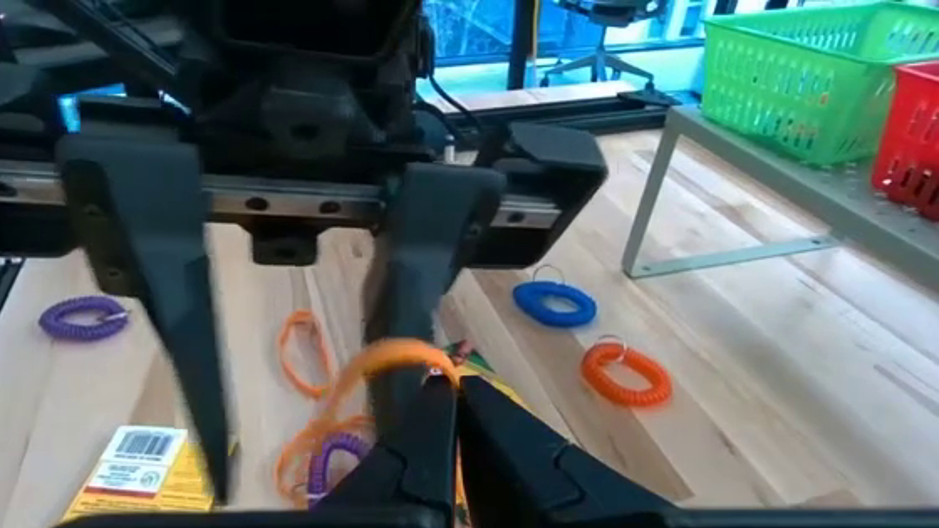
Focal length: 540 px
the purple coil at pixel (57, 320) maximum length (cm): 6
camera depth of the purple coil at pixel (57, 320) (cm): 39
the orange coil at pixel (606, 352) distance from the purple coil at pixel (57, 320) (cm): 38
